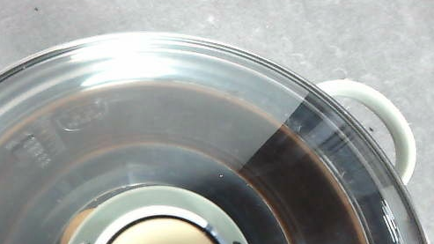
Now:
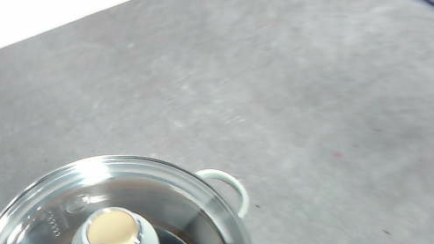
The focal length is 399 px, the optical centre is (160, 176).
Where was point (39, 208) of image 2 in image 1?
[4, 126]
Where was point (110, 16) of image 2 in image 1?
out of view
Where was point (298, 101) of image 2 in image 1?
out of view
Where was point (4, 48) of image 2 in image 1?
out of view
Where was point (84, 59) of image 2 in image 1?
out of view
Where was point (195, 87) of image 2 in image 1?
out of view
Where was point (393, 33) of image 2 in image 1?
out of view
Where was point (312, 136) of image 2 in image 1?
out of view
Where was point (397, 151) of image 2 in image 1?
out of view
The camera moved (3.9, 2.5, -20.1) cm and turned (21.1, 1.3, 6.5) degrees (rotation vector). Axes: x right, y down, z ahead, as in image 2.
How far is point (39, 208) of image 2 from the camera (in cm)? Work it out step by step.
Same point in image 1: (4, 126)
Lens distortion: small
Without the rotation = (4, 126) rotated by (-21.1, -1.3, -6.5) degrees = (-8, 295)
Parallax in y = 295 − 208 = 87 px
Pixels from centre = 295 − 176 = 119 px
Depth = (focal length × move down − pixels from centre × move ahead) / parallax = (399 × 2.5 − 119 × (-20.1)) / 87 = (997.5 − (-2391.9)) / 87 = 3389.4 / 87 = 39.0 cm
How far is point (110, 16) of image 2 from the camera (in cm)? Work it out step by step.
Same point in image 1: out of view, so can't triangulate
Depth ≈ 79.7 cm
